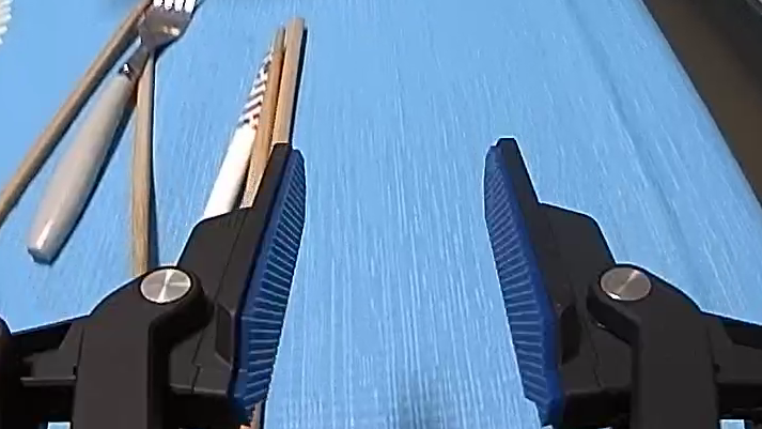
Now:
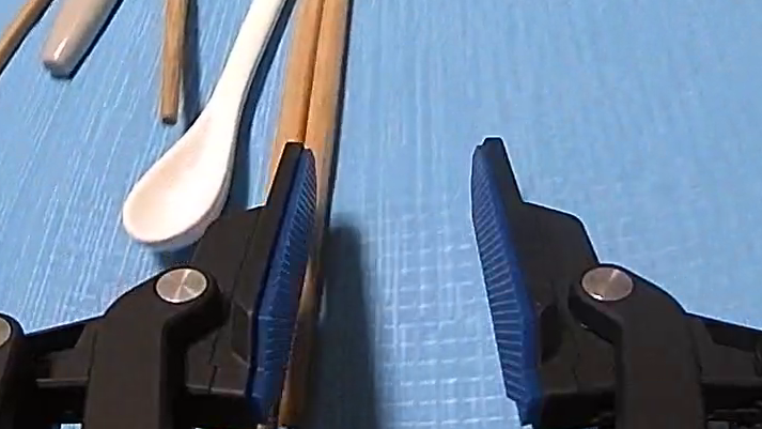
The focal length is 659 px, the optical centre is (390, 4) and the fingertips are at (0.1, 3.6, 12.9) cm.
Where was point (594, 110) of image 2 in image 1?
[464, 324]
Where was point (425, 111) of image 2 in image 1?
[338, 320]
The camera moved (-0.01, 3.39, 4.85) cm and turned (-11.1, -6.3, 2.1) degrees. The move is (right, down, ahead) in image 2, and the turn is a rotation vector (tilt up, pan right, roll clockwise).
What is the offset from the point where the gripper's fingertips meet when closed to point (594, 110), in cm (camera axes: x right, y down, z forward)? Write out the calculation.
Match in image 1: (464, 324)
Lens distortion: too large to triangulate
Estimated depth: about 13.9 cm
Right of the camera: about 4.5 cm
Down from the camera: about 2.3 cm
From the fingertips = (right, down, depth) - fingertips = (4.5, 2.3, 13.9) - (0.1, 3.6, 12.9) = (4.4, -1.3, 1.0) cm
If I closed now, would that point be between the fingertips? maybe
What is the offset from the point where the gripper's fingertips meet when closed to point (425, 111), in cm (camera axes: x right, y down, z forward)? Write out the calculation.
Match in image 1: (338, 320)
Lens distortion: too large to triangulate
Estimated depth: about 15.0 cm
Right of the camera = (x - centre x) * depth / focal length = (425 - 390) * 15.0 / 659 = 0.8 cm
Down from the camera = (y - centre y) * depth / focal length = (111 - 4) * 15.0 / 659 = 2.4 cm
From the fingertips = (right, down, depth) - fingertips = (0.8, 2.4, 15.0) - (0.1, 3.6, 12.9) = (0.7, -1.2, 2.1) cm
If I closed now, would that point be between the fingertips? no
